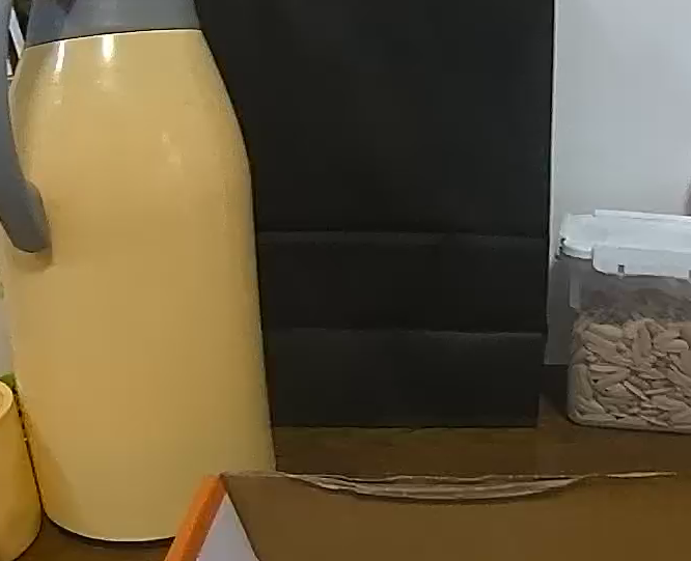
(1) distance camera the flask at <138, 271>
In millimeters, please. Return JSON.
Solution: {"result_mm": 346}
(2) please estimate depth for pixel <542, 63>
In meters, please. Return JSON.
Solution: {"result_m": 0.429}
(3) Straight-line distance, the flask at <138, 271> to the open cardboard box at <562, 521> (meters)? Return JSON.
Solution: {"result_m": 0.215}
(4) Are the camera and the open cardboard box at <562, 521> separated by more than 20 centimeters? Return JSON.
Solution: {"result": true}
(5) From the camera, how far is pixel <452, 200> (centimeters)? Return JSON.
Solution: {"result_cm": 46.0}
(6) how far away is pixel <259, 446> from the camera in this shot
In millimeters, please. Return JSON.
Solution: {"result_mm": 414}
